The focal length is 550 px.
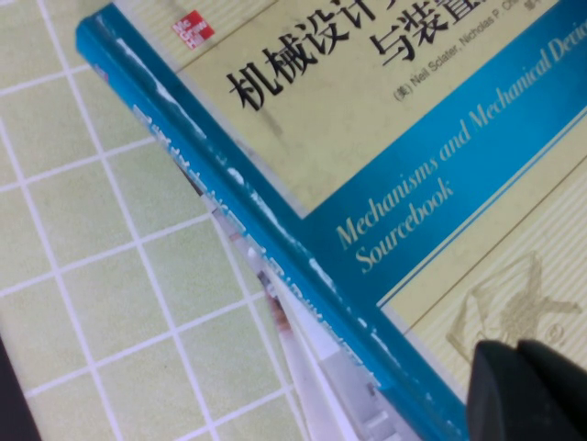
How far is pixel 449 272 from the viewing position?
0.705ft

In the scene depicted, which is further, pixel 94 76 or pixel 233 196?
pixel 94 76

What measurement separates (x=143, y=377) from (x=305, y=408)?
78mm

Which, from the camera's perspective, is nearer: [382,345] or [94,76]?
[382,345]

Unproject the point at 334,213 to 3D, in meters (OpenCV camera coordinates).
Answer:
(0.018, -0.005, 0.211)

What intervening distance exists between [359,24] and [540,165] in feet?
0.311

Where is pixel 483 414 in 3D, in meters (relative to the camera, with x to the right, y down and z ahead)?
(0.036, 0.035, 0.103)

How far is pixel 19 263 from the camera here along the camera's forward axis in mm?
263

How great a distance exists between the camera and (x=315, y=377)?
26.5cm

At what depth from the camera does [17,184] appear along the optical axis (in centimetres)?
27.0

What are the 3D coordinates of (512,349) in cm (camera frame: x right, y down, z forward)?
(4.3, 2.4, 10.8)

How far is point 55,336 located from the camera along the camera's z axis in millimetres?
258

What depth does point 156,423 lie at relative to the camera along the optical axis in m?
0.258

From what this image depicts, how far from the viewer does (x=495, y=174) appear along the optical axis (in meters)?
0.226

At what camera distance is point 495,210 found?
223mm

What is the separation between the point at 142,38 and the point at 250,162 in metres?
0.063

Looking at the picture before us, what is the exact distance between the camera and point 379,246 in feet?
0.695

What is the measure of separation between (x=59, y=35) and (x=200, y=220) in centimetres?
12.2

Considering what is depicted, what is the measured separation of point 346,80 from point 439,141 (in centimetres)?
4.5

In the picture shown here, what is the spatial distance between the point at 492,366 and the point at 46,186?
0.235 m
